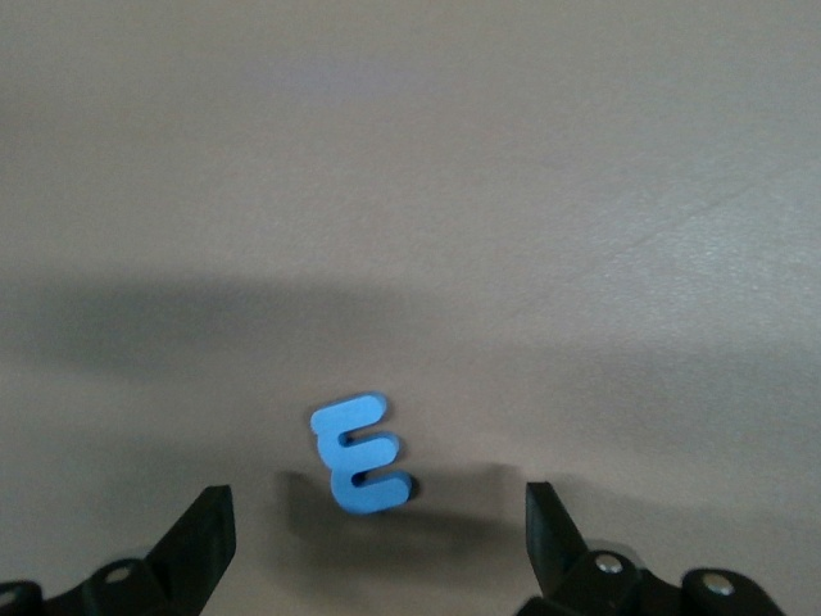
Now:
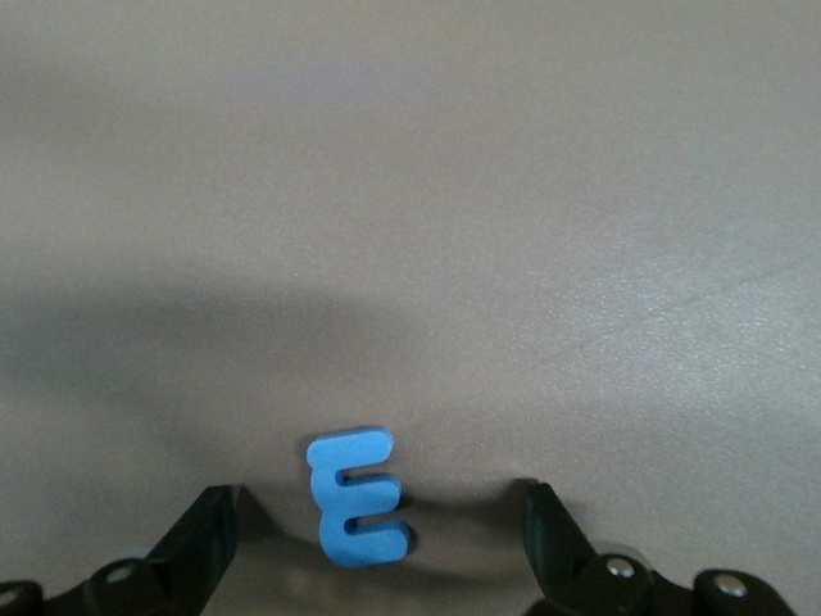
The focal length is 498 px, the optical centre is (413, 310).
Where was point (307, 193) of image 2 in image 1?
[279, 191]
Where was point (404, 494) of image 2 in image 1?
[402, 448]
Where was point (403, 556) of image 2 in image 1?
[407, 499]
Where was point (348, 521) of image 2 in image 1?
[355, 476]
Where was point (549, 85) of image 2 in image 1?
[486, 55]
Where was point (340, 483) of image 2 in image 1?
[344, 444]
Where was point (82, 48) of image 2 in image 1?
[63, 88]
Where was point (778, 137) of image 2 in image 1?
[711, 71]
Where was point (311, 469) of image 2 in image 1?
[316, 435]
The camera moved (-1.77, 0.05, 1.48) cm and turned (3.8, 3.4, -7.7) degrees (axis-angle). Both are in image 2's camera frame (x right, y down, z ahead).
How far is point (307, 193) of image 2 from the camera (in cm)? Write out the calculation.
In image 1: (279, 191)
Lens distortion: small
With the camera's turn undone = (279, 191) rotated by (-3.8, -3.4, 7.7) degrees = (264, 205)
Shift in x = 264 − 307 = -43 px
Pixels from centre = 264 − 413 = -149 px
Depth = (focal length × move right − pixels from centre × move ahead) ÷ shift = (498 × (-1.77) − (-149) × 1.48) ÷ (-43) = (-881.46 − (-220.52)) ÷ (-43) = -660.94 ÷ (-43) = 15.4 cm
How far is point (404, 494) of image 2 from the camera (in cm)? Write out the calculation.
In image 1: (402, 448)
Lens distortion: small
With the camera's turn undone = (402, 448) rotated by (-3.8, -3.4, 7.7) degrees = (351, 480)
Shift in x = 351 − 404 = -53 px
Pixels from centre = 351 − 413 = -62 px
Depth = (focal length × move right − pixels from centre × move ahead) ÷ shift = (498 × (-1.77) − (-62) × 1.48) ÷ (-53) = (-881.46 − (-91.76)) ÷ (-53) = -789.7 ÷ (-53) = 14.9 cm
